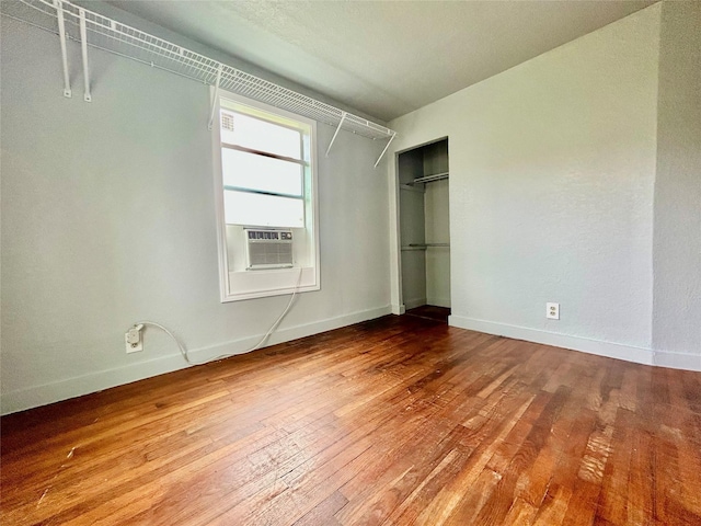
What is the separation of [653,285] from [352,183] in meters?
2.51

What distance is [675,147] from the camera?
175cm

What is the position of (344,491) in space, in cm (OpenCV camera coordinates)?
(-2, 75, 92)

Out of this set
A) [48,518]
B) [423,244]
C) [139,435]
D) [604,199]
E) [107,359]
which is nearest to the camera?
[48,518]

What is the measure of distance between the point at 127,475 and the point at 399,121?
3576 millimetres

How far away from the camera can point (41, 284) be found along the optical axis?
4.93 ft

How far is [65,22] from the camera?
1.53 meters

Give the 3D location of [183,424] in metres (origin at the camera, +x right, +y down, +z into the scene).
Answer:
(-0.78, 0.76, 1.31)

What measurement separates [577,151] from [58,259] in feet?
11.3

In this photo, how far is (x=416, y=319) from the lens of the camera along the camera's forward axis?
3.17 metres

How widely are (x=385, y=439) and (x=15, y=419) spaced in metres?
1.80

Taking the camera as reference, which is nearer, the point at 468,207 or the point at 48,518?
the point at 48,518

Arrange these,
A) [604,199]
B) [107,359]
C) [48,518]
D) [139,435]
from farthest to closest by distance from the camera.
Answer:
[604,199]
[107,359]
[139,435]
[48,518]

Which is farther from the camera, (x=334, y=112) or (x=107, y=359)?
(x=334, y=112)

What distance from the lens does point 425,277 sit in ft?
13.1

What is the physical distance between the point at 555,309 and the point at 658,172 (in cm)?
110

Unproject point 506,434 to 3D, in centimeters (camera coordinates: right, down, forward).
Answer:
(66, 73, 119)

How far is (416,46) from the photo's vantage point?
2057 millimetres

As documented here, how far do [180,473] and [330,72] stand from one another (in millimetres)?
2759

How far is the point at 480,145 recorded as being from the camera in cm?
259

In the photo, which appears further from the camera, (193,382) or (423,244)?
(423,244)

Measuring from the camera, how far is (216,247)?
2.10m

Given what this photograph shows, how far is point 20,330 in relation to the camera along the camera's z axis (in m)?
1.45
